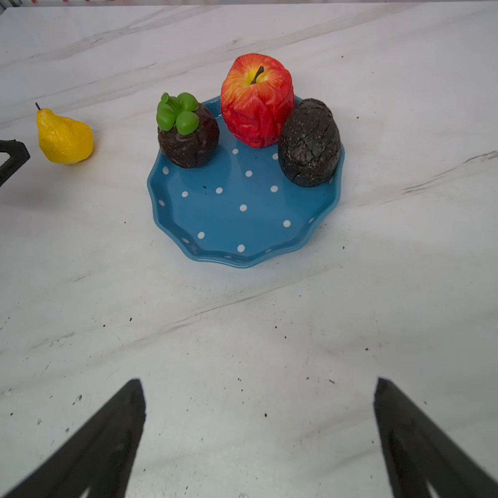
Working left-to-right across the frame, which of the green-topped dark fruit at (185, 119) and the dark avocado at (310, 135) gets handled last, the green-topped dark fruit at (185, 119) or the dark avocado?
The dark avocado
Facing the camera, which way do I nudge the green-topped dark fruit at (185, 119) so it gets nearer the dark avocado, my left or right?
Left
